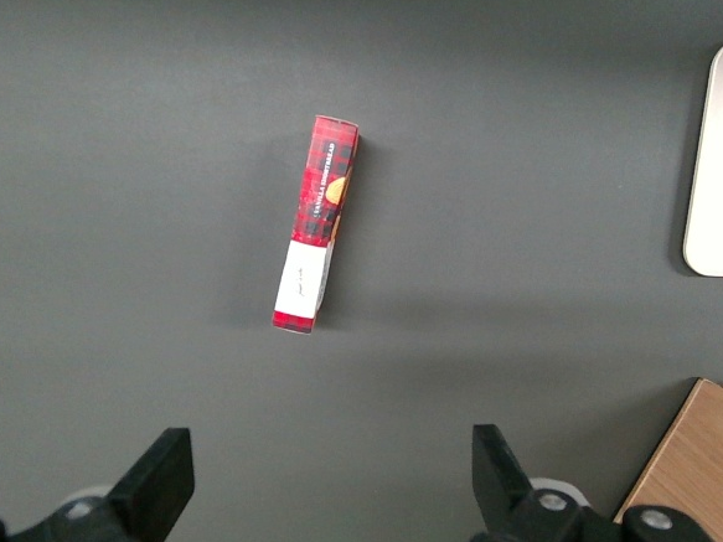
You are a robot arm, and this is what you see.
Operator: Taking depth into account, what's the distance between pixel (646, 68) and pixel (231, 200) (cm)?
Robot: Around 47.4 centimeters, point to point.
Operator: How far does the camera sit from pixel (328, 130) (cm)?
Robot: About 43.7 centimeters from the camera.
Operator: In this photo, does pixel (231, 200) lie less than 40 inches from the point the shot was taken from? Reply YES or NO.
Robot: YES
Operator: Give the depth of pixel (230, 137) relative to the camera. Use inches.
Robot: Roughly 20.5 inches from the viewpoint.
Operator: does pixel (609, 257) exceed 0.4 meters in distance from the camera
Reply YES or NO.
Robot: YES
